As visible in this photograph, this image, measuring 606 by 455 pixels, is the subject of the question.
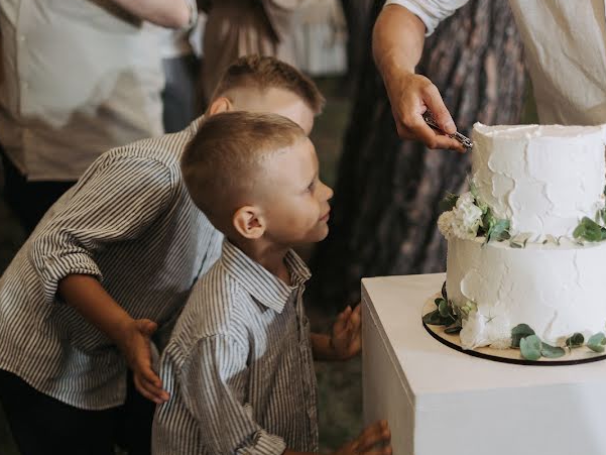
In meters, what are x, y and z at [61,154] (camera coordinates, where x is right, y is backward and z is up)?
(-0.70, -2.61, 0.21)

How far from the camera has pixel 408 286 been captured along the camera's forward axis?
1.78m

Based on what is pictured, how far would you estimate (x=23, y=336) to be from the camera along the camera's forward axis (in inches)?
74.7

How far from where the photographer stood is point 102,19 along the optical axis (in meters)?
2.56

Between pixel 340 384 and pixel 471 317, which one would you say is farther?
pixel 340 384

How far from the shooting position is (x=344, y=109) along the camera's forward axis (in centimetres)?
789

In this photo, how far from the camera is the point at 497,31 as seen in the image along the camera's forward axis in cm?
326

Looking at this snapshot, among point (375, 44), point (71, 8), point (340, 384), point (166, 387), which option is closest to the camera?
point (166, 387)

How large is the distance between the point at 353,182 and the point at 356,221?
0.17 metres

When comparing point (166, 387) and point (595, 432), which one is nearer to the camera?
point (595, 432)

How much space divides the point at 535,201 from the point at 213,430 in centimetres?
67

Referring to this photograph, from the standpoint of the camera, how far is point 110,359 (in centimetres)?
203

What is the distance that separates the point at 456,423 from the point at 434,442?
0.05m

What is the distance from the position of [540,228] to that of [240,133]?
1.80 ft

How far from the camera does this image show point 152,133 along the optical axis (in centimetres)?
270

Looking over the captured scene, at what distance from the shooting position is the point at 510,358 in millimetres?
1411

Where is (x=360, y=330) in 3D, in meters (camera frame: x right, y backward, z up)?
(0.12, -1.91, -0.22)

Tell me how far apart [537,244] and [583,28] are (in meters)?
0.63

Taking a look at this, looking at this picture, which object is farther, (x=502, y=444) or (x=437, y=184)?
(x=437, y=184)

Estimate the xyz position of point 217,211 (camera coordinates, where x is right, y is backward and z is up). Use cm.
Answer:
(-15, -162, 3)

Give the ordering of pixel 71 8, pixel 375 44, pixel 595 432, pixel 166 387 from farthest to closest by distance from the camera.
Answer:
pixel 71 8 → pixel 375 44 → pixel 166 387 → pixel 595 432

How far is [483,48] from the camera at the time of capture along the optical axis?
3266 mm

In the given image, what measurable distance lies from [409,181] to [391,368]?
207 centimetres
